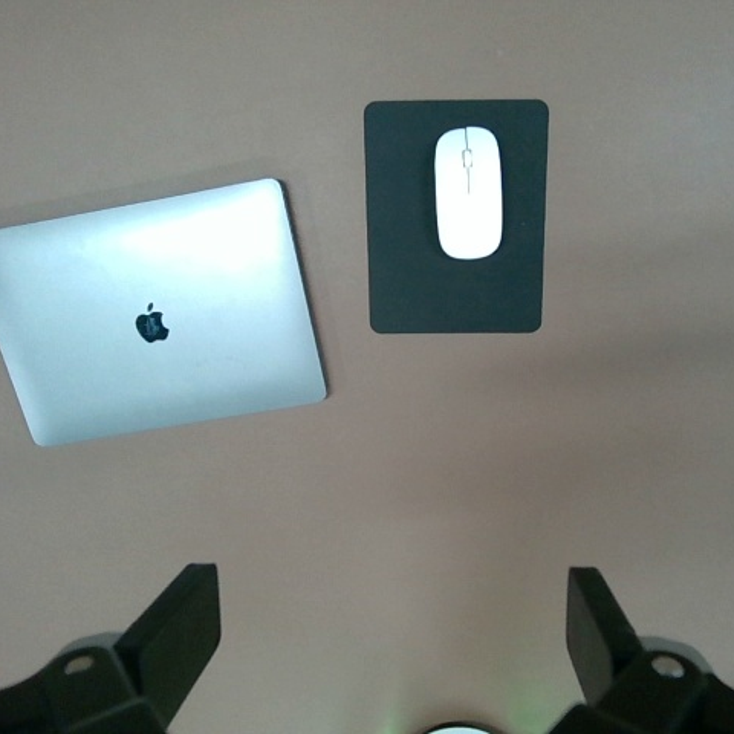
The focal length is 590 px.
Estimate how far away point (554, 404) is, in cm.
59.3
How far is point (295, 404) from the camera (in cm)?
58.6
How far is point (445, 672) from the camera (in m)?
0.671
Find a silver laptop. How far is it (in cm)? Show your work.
Position in the image: (152, 314)
Edge pixels: (0, 345), (302, 288)
Apparent span = sqrt((302 - 0)^2 + (345 - 288)^2) = 307 px
True span: about 30.6 cm
Depth = focal length * true span / apparent span = 590 * 30.6 / 307 = 58.8 cm
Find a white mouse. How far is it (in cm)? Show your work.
Position in the image: (467, 152)
Edge pixels: (466, 127), (470, 259)
Apparent span = sqrt((470 - 466)^2 + (259 - 127)^2) = 132 px
True span: about 11.3 cm
Depth = focal length * true span / apparent span = 590 * 11.3 / 132 = 50.5 cm
